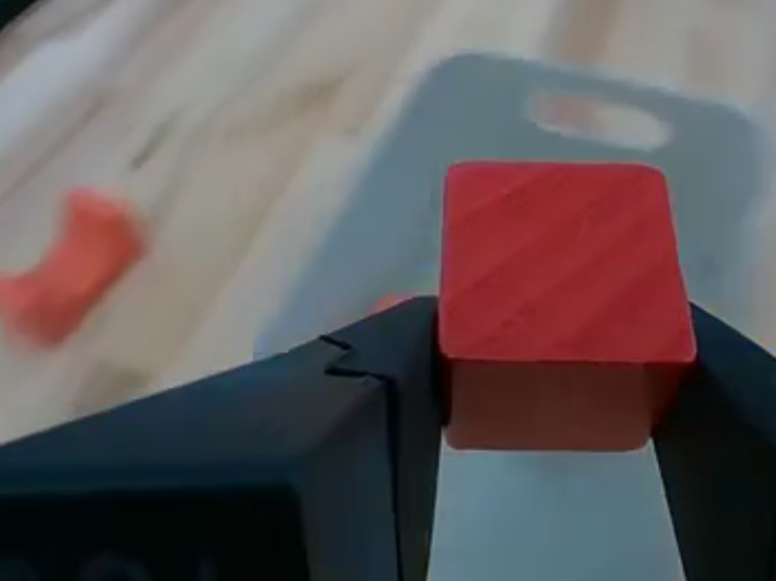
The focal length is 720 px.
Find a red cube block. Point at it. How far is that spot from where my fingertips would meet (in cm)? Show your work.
Where the fingertips would meet: at (539, 334), depth ~ 11.0 cm
Red cube block: at (566, 322), depth ~ 8.7 cm
Forward = object depth - fingertip depth = 8.7 - 11.0 = -2.3 cm
Right of the fingertips ~ 0.1 cm
Down from the fingertips ~ -0.5 cm
Total distance = sqrt(forward**2 + right**2 + down**2) = sqrt((-2.3)**2 + 0.1**2 + (-0.5)**2) = 2.4 cm
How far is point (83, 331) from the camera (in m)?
0.307
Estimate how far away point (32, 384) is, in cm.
29.3
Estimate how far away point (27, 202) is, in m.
0.354
